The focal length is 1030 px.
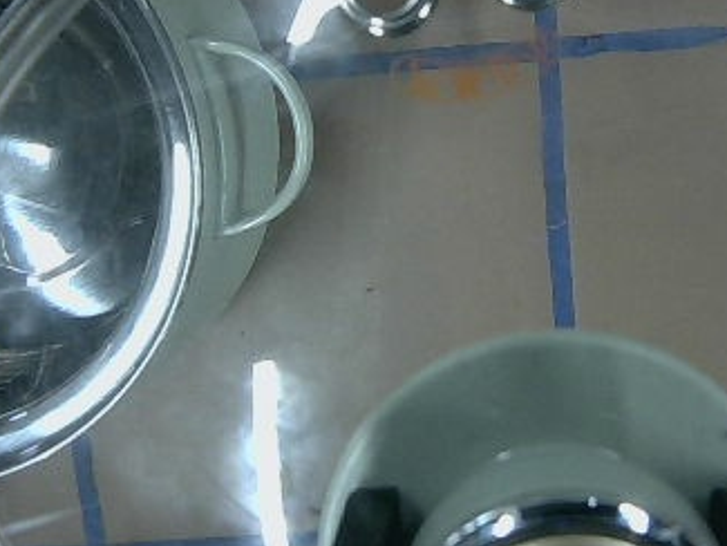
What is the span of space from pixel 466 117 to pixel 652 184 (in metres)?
0.093

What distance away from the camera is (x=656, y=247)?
0.482m

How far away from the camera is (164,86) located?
0.349 metres

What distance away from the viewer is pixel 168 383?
532 mm

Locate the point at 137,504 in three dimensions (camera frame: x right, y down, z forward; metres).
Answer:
(-0.112, 0.115, 0.551)

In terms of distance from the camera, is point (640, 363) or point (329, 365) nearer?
point (640, 363)

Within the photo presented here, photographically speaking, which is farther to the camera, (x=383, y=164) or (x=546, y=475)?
(x=383, y=164)

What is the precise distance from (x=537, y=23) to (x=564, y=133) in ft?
0.173

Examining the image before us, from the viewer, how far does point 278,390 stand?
20.68 inches

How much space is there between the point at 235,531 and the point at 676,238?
26.5cm

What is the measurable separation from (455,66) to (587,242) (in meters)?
0.105

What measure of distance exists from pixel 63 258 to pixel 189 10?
0.109 metres

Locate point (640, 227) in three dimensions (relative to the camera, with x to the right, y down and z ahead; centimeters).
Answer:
(13.1, -2.1, 48.0)

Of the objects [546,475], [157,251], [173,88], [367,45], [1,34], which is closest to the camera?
[546,475]

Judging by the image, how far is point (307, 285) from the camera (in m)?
0.509

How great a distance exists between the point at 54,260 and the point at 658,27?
27.5 centimetres

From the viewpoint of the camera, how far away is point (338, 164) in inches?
19.34

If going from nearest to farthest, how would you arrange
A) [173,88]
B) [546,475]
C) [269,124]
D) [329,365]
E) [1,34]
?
[546,475] < [1,34] < [173,88] < [269,124] < [329,365]

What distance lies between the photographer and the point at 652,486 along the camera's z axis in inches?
5.35

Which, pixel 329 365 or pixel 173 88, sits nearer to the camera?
pixel 173 88

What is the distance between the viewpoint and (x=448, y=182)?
19.16 inches

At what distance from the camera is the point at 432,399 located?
15.2 cm

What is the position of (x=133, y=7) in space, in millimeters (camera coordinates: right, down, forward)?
(-74, -85, 337)
